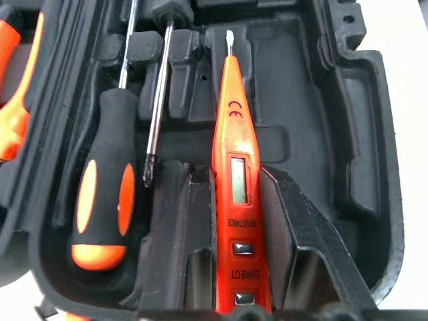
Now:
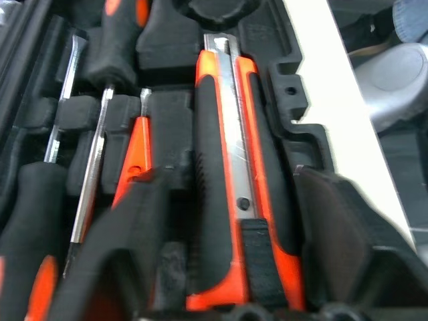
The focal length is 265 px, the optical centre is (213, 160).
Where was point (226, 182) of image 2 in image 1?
moved
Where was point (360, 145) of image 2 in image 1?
[417, 75]
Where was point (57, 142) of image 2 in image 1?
[127, 74]
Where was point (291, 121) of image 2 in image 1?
[347, 48]
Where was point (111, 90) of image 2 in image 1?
[172, 26]
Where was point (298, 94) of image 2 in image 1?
[356, 22]
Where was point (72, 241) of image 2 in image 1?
[148, 152]
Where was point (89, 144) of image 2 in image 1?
[156, 74]
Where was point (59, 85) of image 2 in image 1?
[124, 25]
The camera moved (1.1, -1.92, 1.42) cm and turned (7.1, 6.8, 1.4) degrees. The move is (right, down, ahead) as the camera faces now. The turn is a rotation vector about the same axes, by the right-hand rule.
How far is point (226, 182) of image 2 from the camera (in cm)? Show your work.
Same point in image 1: it moved, so can't triangulate
Depth ≈ 10.5 cm
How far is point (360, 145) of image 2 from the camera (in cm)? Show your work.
Same point in image 1: (417, 75)
Lens distortion: too large to triangulate
Depth ≈ 12.5 cm
